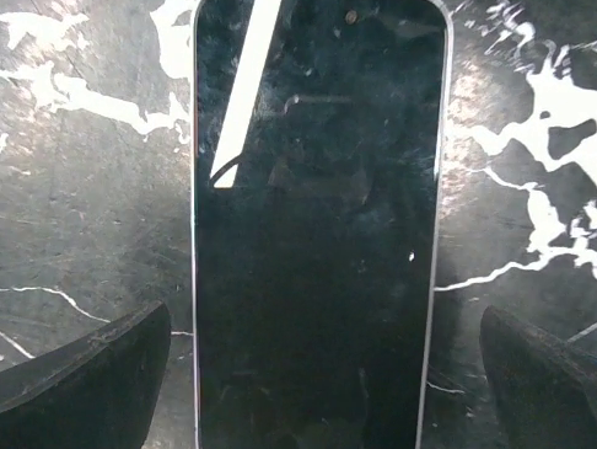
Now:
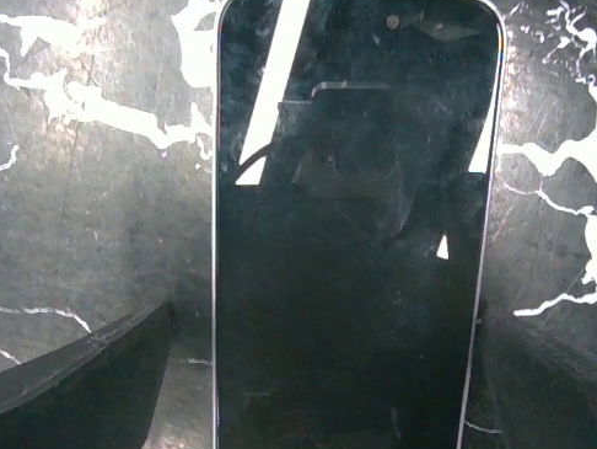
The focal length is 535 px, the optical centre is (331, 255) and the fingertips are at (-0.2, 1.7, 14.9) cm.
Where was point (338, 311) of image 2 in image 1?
[308, 283]
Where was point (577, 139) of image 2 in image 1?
[519, 122]
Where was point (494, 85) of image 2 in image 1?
[443, 74]
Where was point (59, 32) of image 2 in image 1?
[45, 27]
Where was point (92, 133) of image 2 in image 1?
[77, 120]
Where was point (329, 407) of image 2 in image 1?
[304, 380]
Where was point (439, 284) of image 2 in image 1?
[399, 255]
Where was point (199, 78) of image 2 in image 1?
[177, 69]
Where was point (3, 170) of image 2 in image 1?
out of view
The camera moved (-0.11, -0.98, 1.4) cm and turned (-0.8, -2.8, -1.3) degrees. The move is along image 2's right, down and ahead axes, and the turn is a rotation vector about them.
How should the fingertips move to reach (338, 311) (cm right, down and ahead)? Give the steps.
In image 1: (308, 283)
Lens distortion: small
Corrected for the turn = (308, 283) rotated by (0.8, 2.8, 1.3) degrees = (334, 275)
Shift in y = 275 - 311 = -36 px
Pixels from centre = 275 - 255 = 20 px
Depth = (focal length * move down - pixels from centre * move ahead) / shift = (535 * (-0.98) - 20 * 1.4) / (-36) = (-524.3 - 28) / (-36) = -552.3 / (-36) = 15.3 cm
Right of the camera = (x - centre x) * depth / focal length = (338 - 331) * 15.3 / 535 = 0.2 cm
Down from the camera = (y - centre y) * depth / focal length = (311 - 255) * 15.3 / 535 = 1.6 cm
Offset = (right, down, depth) - fingertips = (0.2, 1.6, 15.3) - (-0.2, 1.7, 14.9) = (0.4, -0.1, 0.4) cm
Between the fingers? yes
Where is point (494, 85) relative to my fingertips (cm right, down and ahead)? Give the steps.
In image 1: (443, 74)
Lens distortion: small
Corrected for the turn = (443, 74) rotated by (0.8, 2.8, 1.3) degrees = (475, 66)
Shift in x = 475 - 494 = -19 px
Pixels from centre = 475 - 331 = 144 px
Depth = (focal length * move right - pixels from centre * move ahead) / shift = (535 * (-0.11) - 144 * 1.4) / (-19) = (-58.85 - 201.6) / (-19) = -260.45 / (-19) = 13.7 cm
Right of the camera = (x - centre x) * depth / focal length = (494 - 331) * 13.7 / 535 = 4.2 cm
Down from the camera = (y - centre y) * depth / focal length = (85 - 255) * 13.7 / 535 = -4.4 cm
Offset = (right, down, depth) - fingertips = (4.2, -4.4, 13.7) - (-0.2, 1.7, 14.9) = (4.4, -6.1, -1.2) cm
Between the fingers? no
